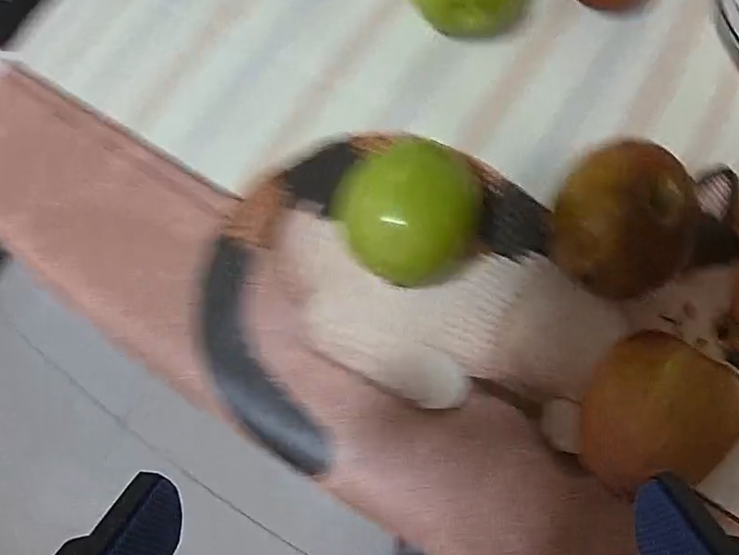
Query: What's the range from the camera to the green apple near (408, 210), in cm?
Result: 17.2 centimeters.
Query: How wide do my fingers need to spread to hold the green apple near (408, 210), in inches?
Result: 1.9 inches.
